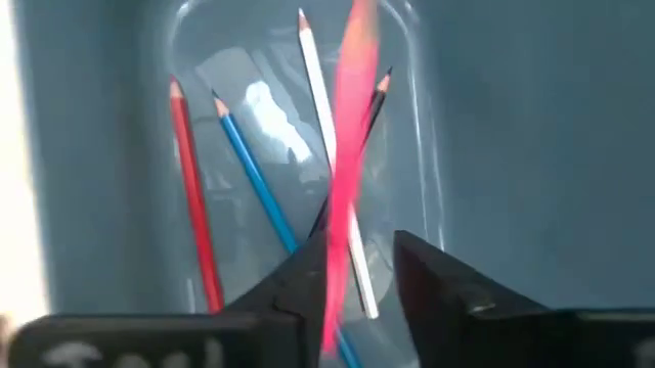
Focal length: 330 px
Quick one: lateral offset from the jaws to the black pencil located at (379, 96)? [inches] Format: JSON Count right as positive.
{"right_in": 0.7}

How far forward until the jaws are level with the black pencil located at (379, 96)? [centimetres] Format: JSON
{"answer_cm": 9.8}

